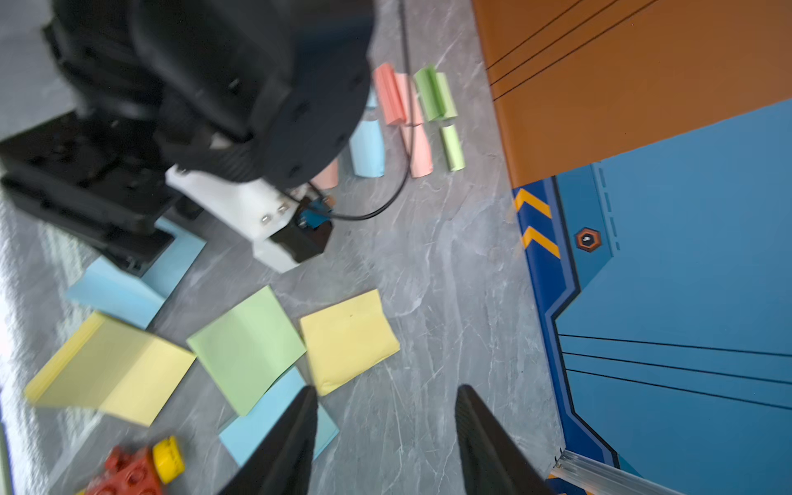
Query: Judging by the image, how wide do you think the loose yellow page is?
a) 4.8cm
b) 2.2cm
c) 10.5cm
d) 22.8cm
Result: c
